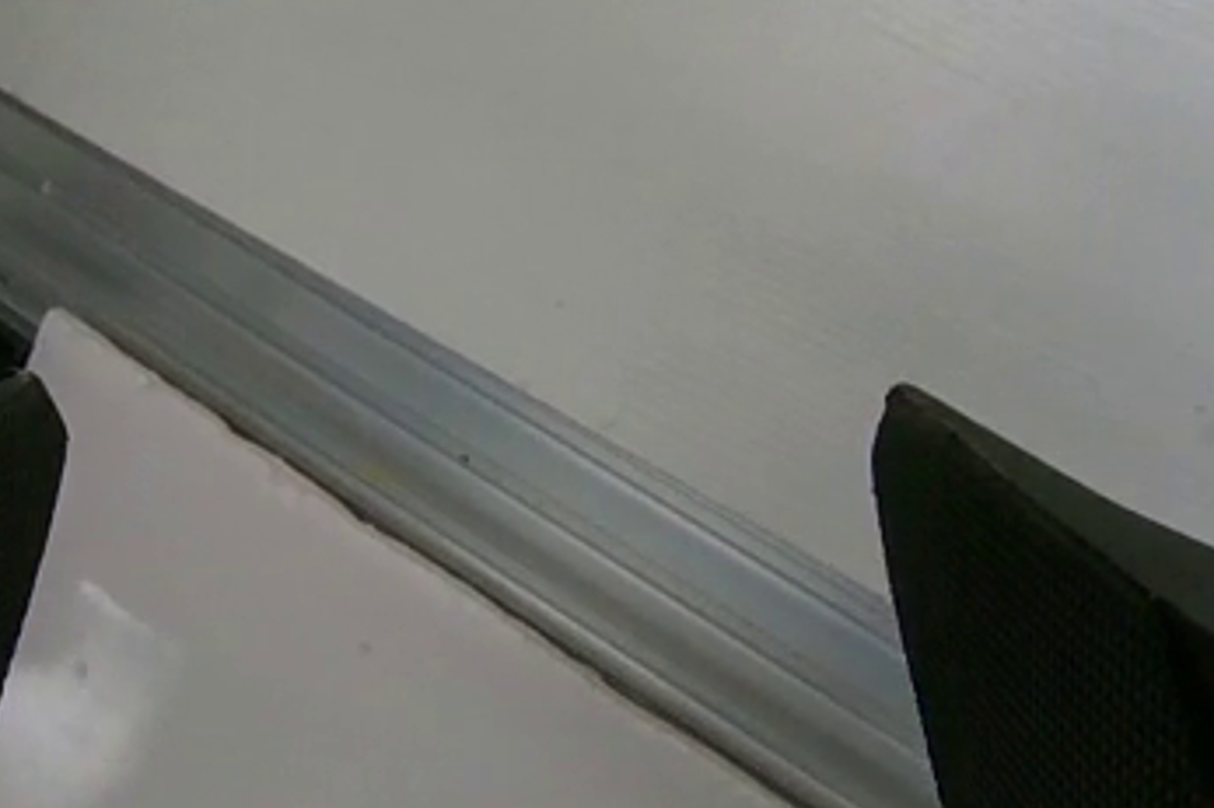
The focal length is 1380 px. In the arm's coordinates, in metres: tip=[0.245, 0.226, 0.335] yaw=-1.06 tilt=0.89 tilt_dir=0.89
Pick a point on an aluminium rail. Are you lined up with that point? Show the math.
Aluminium rail: at (344, 390)
Spot straight below the gripper: (920, 235)
Offset right in the image ≈ -0.218 m
Offset up in the image ≈ -0.068 m
Image right, in the arm's axes = (cos(yaw), sin(yaw)) = (cos(-1.06), sin(-1.06)) = (0.489, -0.872)
Image up, in the arm's axes = (-sin(yaw), cos(yaw)) = (0.872, 0.489)
Move = offset right · image right + offset up · image up = -0.218 · (0.489, -0.872) + (-0.068) · (0.872, 0.489) = (-0.166, 0.157) m
Target = tip + move = (0.245, 0.226) + (-0.166, 0.157) = (0.079, 0.383) m
Length of the move = √((-0.166)² + 0.157²) = 0.228 m
Lined up (within 0.02 m)? 0.228 ≥ 0.02, so no
